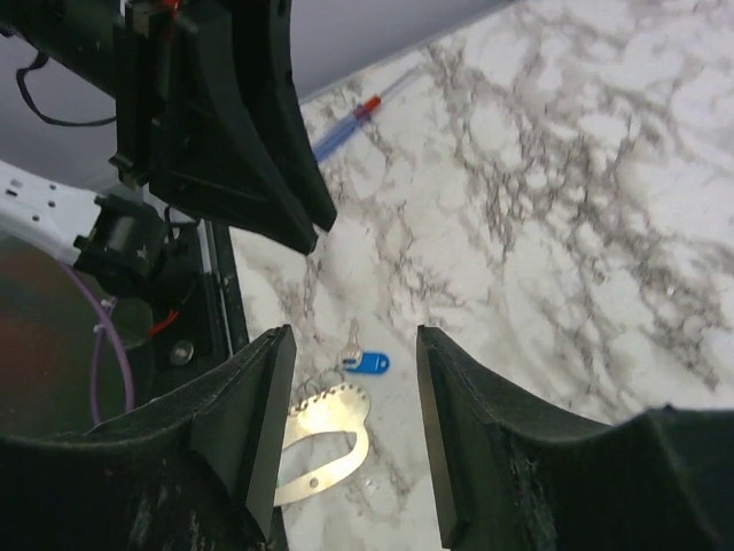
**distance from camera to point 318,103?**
65.1cm.

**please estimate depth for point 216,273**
56.2cm.

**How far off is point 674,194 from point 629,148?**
7.1cm.

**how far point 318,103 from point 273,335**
58.8cm.

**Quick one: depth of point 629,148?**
47.4cm.

